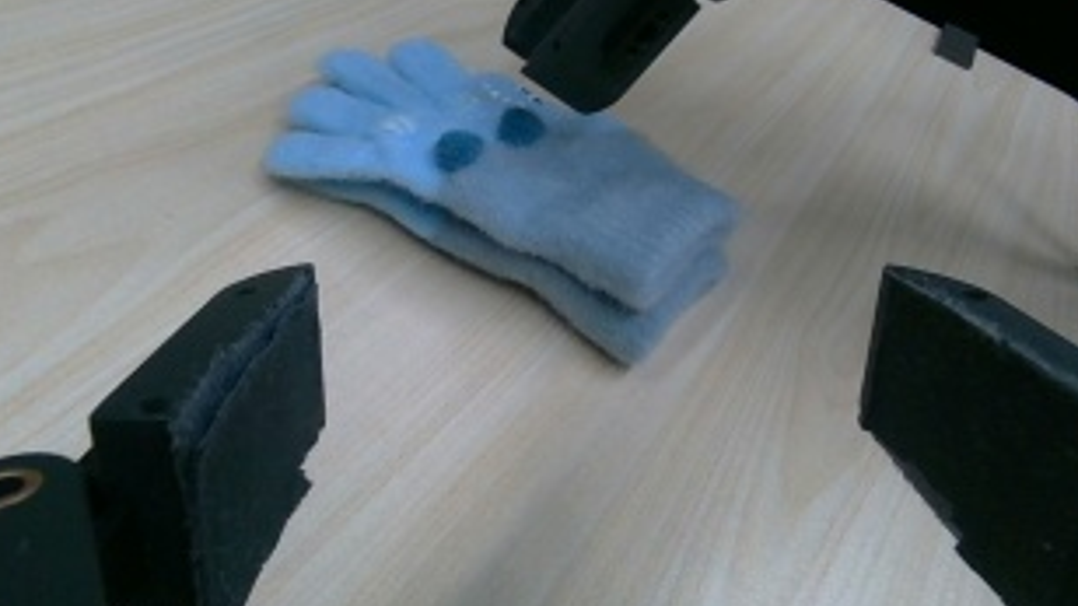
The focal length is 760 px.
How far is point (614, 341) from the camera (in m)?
0.20
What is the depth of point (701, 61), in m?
0.33
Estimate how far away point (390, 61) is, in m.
0.25
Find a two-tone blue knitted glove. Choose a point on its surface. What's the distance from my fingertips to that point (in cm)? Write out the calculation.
Where the fingertips would meet: at (593, 313), depth ≈ 11.4 cm
Two-tone blue knitted glove: at (526, 183), depth ≈ 20.4 cm
Ahead = object depth - fingertip depth = 20.4 - 11.4 = 9.0 cm
Right of the fingertips ≈ -1.0 cm
Down from the fingertips ≈ -2.9 cm
Distance = √(ahead² + right² + down²) = √(9.0² + (-1.0)² + (-2.9)²) = 9.5 cm
